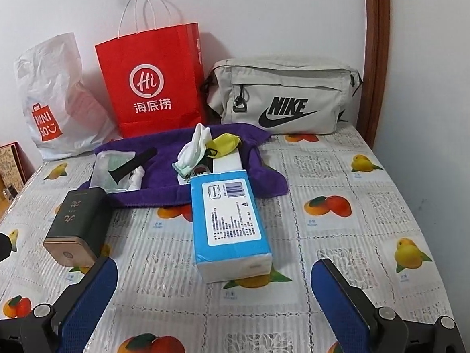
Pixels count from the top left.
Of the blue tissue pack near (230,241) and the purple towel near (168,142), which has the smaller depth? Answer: the blue tissue pack
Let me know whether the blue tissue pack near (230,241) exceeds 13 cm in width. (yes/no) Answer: no
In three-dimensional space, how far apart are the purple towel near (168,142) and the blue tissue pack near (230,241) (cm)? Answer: 35.4 cm
